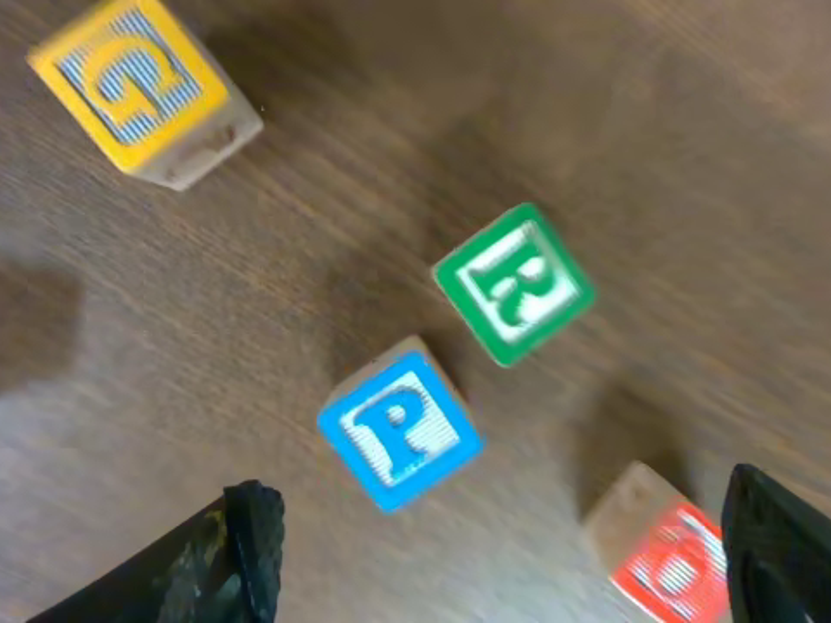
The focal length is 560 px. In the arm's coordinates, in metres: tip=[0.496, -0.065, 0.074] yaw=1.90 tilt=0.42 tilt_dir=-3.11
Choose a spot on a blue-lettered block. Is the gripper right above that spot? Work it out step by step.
Blue-lettered block: pixel (404, 438)
Where the gripper would land: (455, 433)
Gap right in the picture ≈ -0.013 m
Gap up in the picture ≈ -0.001 m
Picture right, in the arm's axes = (cos(yaw), sin(yaw)) = (cos(1.90), sin(1.90)) = (-0.323, 0.946)
Picture up, in the arm's axes = (-sin(yaw), cos(yaw)) = (-0.946, -0.323)
Move = gap right × picture right + gap up × picture up = -0.013 × (-0.323, 0.946) + (-0.001) × (-0.946, -0.323) = (0.005, -0.012) m
Target = tip + move = (0.496, -0.065) + (0.005, -0.012) = (0.501, -0.077) m
Length of the move = √(0.005² + (-0.012)²) = 0.013 m
Lined up (within 0.02 m)? 0.013 < 0.02, so yes
